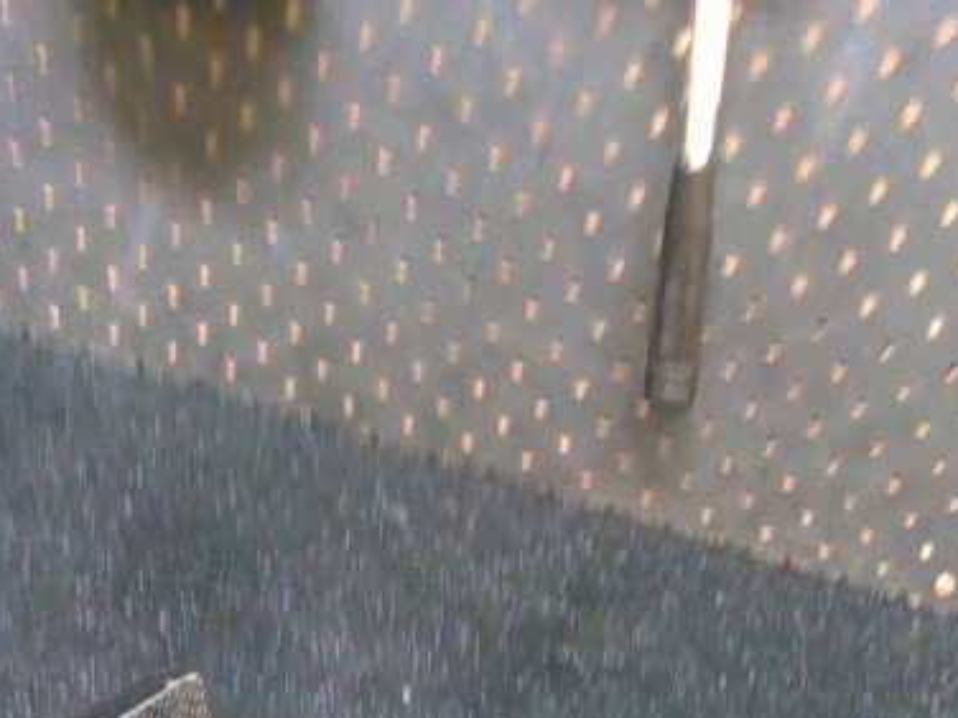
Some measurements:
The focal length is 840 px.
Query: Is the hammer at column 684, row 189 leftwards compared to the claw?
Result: no
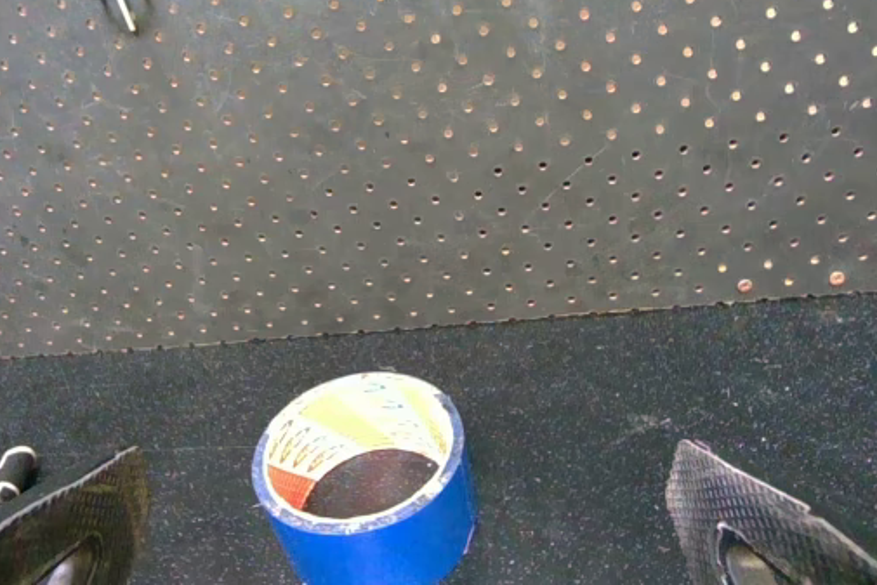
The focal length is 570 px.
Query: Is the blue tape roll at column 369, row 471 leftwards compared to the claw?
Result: yes
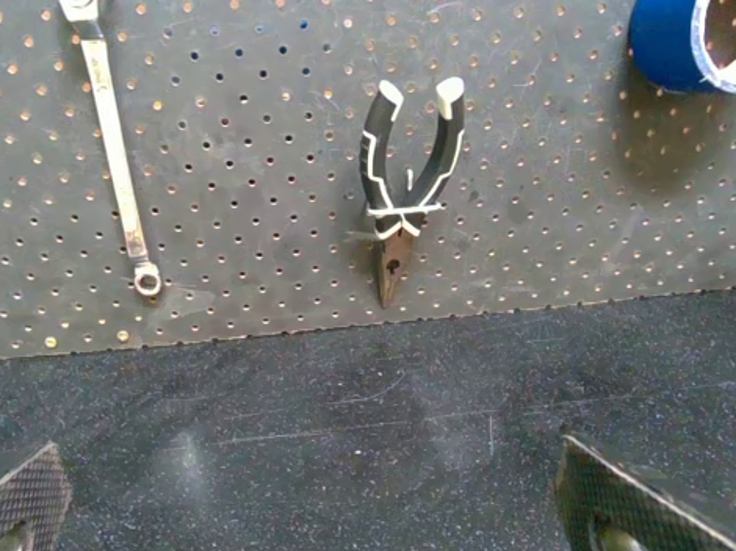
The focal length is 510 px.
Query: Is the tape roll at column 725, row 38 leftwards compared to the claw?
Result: no
